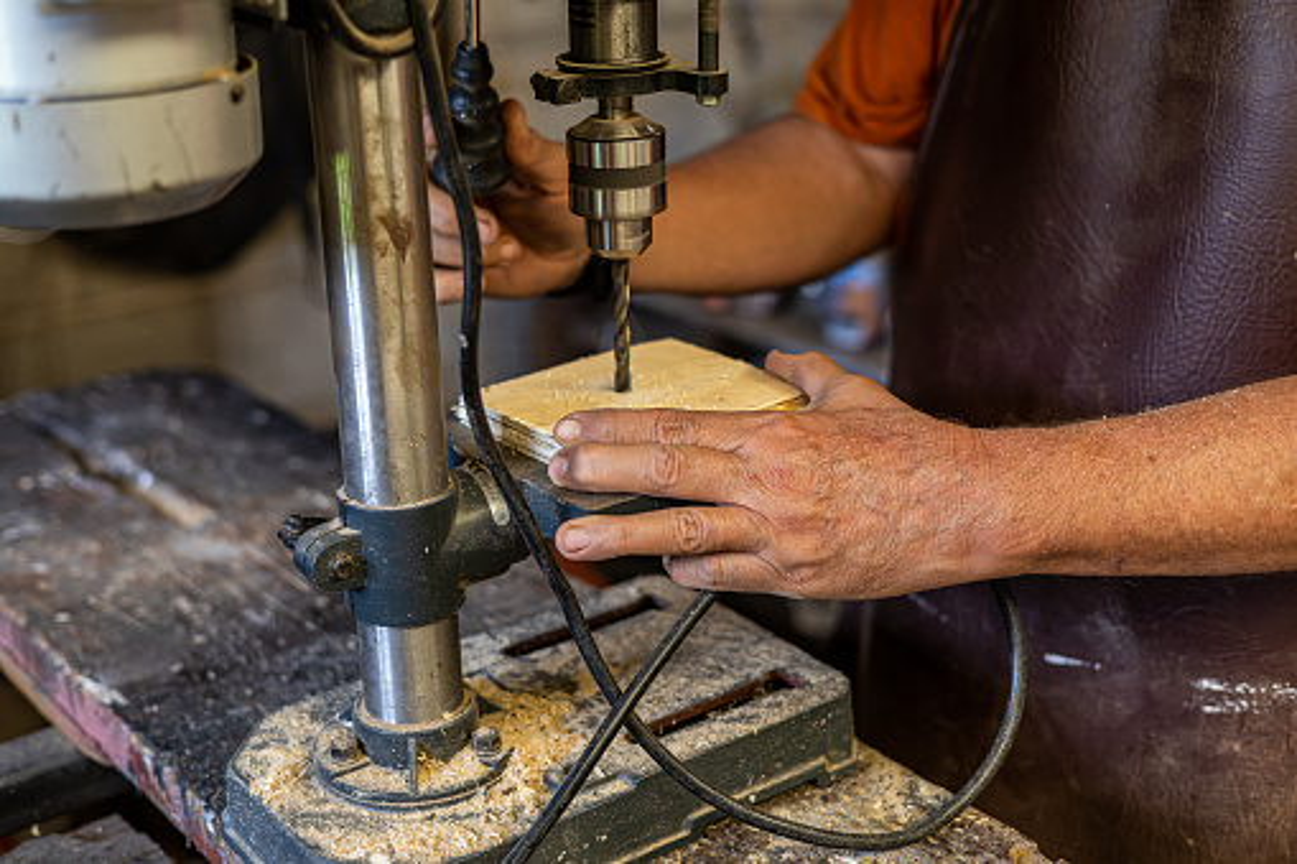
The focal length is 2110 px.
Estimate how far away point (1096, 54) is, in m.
1.071
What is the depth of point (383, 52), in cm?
81.5
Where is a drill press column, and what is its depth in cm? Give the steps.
Position in the image: (386, 340)
Edge pixels: (360, 59), (416, 722)
Apparent size = √((416 − 360)² + (722 − 59)²) = 665 px
Actual size ≈ 26.9 cm
Distance = focal length × actual size / apparent size = 2110 × 26.9 / 665 = 85.4 cm
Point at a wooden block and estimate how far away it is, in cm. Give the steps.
Position in the image: (651, 388)
Edge pixels: (457, 411), (796, 388)
Apparent size = √((796 − 457)² + (411 − 388)²) = 340 px
Actual size ≈ 15.8 cm
Distance = focal length × actual size / apparent size = 2110 × 15.8 / 340 = 98.1 cm
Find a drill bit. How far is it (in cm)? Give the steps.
Position in the image: (620, 322)
Edge pixels: (620, 258), (623, 391)
Apparent size = √((623 − 620)² + (391 − 258)²) = 133 px
Actual size ≈ 6.0 cm
Distance = focal length × actual size / apparent size = 2110 × 6.0 / 133 = 95.2 cm
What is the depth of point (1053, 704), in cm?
110.9
